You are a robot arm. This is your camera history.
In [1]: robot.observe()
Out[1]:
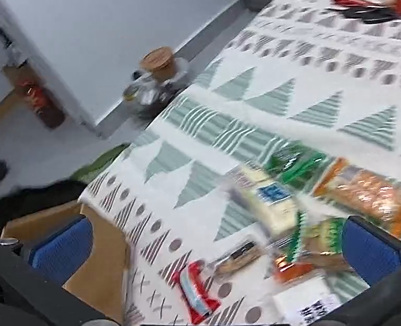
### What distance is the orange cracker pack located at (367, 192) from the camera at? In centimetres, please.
Approximately 34.5 centimetres

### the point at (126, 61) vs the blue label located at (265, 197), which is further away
The point at (126, 61)

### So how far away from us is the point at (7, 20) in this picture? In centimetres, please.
Approximately 129.9 centimetres

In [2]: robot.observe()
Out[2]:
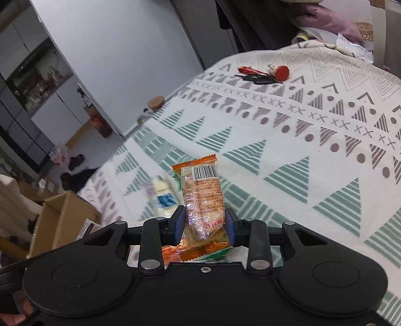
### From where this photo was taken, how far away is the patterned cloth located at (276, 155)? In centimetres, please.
Approximately 27.4 centimetres

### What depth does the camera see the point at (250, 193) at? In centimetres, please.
Approximately 25.4 centimetres

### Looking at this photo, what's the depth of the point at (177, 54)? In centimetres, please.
Approximately 137.0 centimetres

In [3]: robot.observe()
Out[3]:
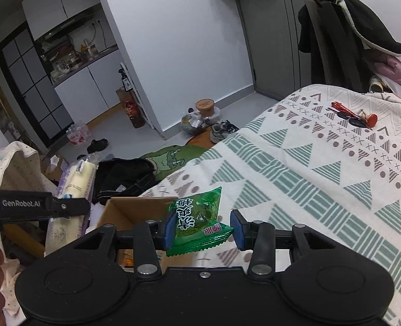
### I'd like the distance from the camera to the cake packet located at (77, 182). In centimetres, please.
Approximately 18.6 centimetres

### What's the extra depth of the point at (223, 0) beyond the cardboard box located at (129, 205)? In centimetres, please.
Approximately 72.8 centimetres

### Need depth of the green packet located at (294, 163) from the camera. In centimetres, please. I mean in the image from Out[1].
Approximately 41.9 centimetres

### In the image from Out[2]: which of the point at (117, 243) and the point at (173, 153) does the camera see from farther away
The point at (173, 153)

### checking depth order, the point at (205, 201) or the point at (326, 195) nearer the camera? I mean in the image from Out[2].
The point at (205, 201)

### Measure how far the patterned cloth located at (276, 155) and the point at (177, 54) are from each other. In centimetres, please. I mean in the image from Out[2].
Approximately 146.4 centimetres

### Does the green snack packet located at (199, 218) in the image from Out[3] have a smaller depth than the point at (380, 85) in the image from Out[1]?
Yes

